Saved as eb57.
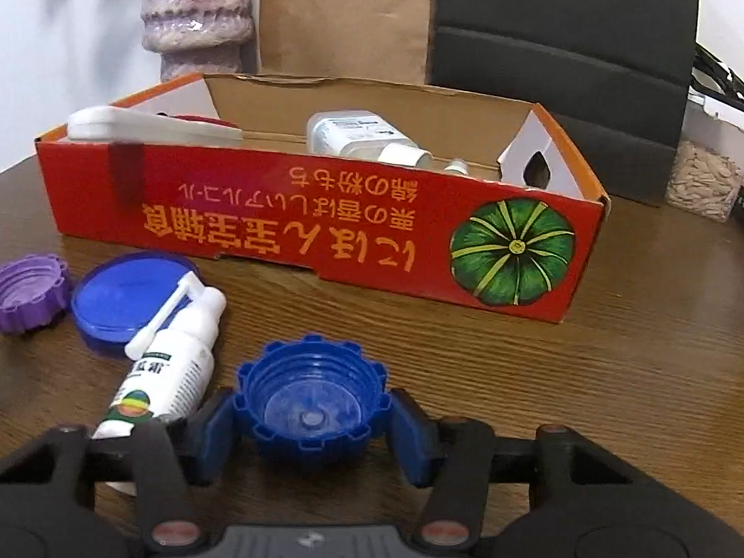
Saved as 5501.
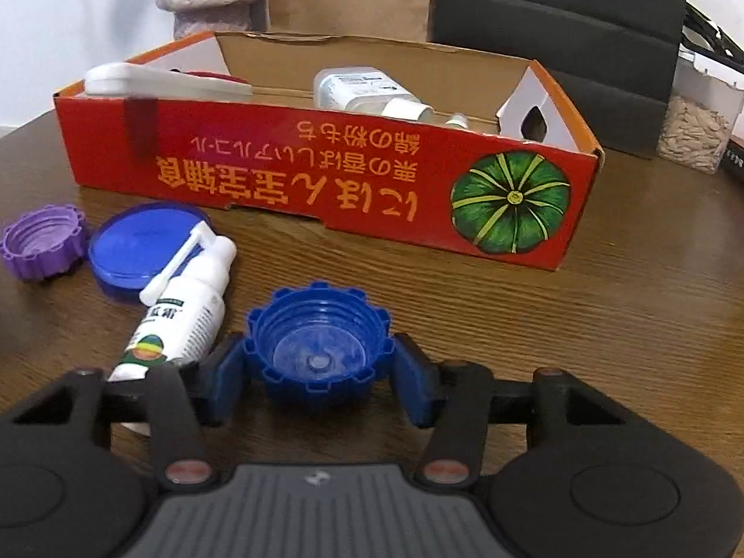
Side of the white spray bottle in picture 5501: left.
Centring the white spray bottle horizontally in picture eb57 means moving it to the right.
